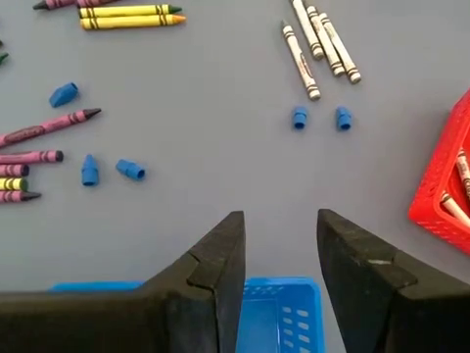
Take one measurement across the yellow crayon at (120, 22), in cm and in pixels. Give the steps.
Physical size ≈ 9.1 cm
Edges: (81, 24), (185, 19)
Size in the image = √((185 - 81)² + (24 - 19)²) = 104 px
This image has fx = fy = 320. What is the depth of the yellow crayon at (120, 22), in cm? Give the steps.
Depth = focal length × physical size / size in the image = 320 × 9.1 / 104 = 28.0 cm
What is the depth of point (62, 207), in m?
0.23
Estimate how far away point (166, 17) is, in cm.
28.9
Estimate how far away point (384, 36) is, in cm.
31.8
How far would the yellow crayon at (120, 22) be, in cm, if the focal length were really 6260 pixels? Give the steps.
Depth = focal length × physical size / size in the image = 6260 × 9.1 / 104 = 547.8 cm
